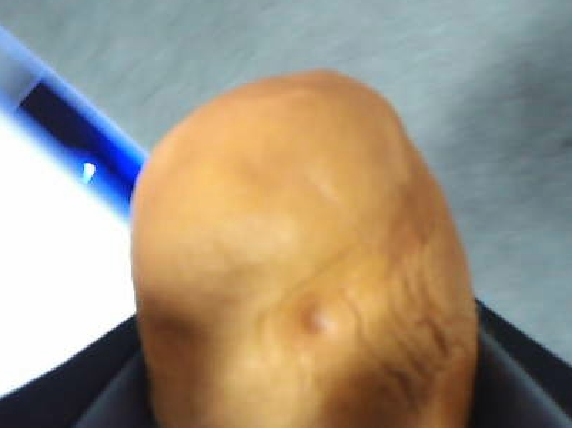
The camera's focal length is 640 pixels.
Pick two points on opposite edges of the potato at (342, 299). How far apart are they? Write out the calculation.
Real size ≈ 5.3 cm
Edges: (137, 301), (474, 298)
Apparent size = √((474 − 137)² + (301 − 298)²) = 337 px
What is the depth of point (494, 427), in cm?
10.6
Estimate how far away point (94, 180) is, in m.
0.30
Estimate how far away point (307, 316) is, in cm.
8.7
